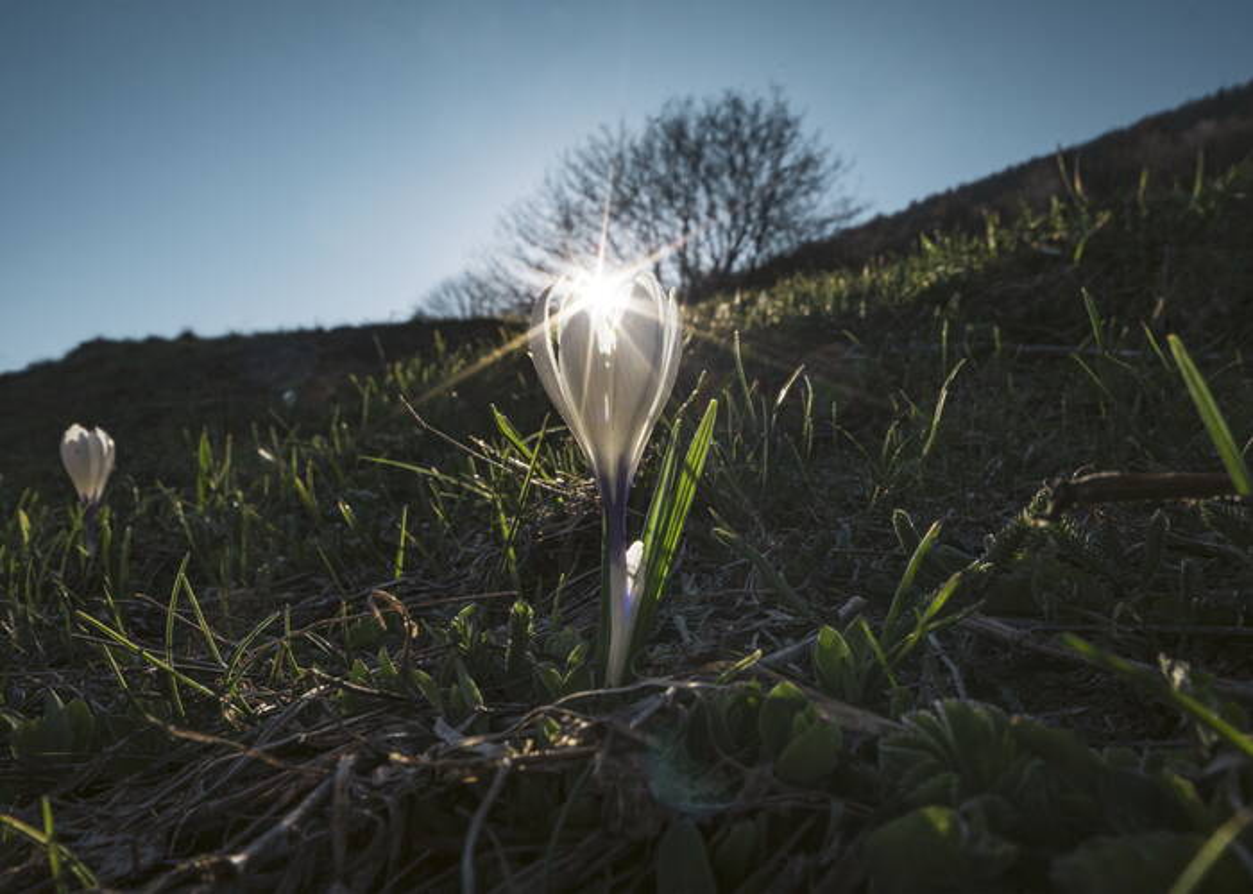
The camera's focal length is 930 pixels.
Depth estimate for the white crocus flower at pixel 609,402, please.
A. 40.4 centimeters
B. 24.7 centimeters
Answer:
B.
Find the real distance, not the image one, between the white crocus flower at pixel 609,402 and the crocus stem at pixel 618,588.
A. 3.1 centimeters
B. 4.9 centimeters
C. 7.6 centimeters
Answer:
B.
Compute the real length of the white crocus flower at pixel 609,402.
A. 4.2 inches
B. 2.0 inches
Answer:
A.
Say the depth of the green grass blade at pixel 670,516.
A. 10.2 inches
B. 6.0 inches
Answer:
A.
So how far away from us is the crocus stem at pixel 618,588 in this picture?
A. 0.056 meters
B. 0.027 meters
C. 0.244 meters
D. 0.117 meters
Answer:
C.
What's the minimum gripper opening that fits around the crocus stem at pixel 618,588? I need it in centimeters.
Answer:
0.6 centimeters
